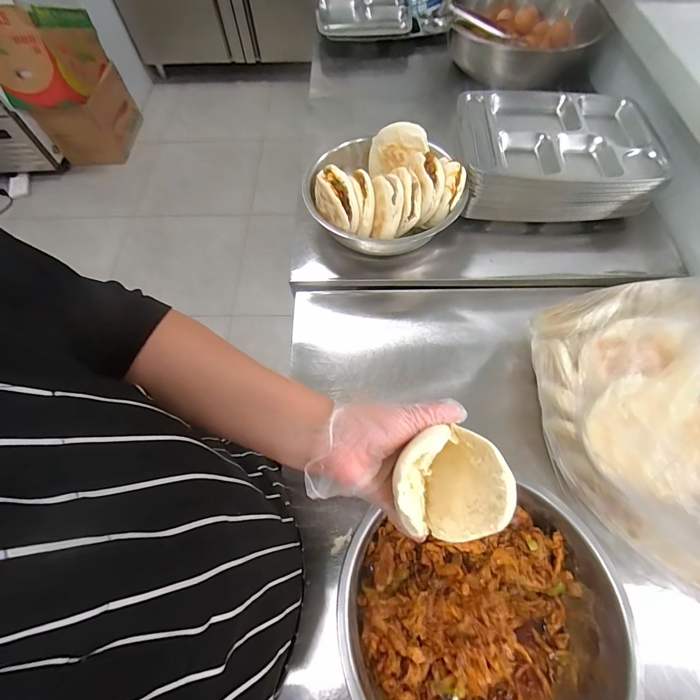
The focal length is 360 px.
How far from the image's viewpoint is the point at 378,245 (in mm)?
596

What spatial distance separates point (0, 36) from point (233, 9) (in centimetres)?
106.3

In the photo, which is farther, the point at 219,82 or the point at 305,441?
the point at 219,82

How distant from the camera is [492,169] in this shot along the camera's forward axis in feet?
1.956

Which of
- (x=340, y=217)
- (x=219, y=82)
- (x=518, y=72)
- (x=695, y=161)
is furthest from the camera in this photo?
(x=219, y=82)

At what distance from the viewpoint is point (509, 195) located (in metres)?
0.615

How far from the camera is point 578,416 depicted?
1.358 ft

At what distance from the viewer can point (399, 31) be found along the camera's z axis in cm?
92.7

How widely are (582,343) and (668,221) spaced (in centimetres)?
45.1

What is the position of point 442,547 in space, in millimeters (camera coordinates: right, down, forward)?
(102, 217, 392)

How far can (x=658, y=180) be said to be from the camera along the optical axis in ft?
1.899

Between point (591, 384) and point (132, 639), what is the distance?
0.463 m

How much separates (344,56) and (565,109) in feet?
2.087

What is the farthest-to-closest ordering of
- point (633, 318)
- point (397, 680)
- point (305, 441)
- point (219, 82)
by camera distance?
point (219, 82) → point (633, 318) → point (397, 680) → point (305, 441)

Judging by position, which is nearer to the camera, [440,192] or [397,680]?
[397,680]

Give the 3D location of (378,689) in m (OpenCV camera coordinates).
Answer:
(0.029, 0.344, 0.361)

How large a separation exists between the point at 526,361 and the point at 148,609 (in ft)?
1.833

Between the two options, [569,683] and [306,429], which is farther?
[569,683]

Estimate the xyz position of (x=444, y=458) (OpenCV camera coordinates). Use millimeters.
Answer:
(93, 107, 349)

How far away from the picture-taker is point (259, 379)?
29.6cm

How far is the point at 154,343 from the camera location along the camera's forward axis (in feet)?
0.954

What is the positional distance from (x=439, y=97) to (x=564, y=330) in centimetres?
87.5

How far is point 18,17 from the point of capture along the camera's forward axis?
1.581m
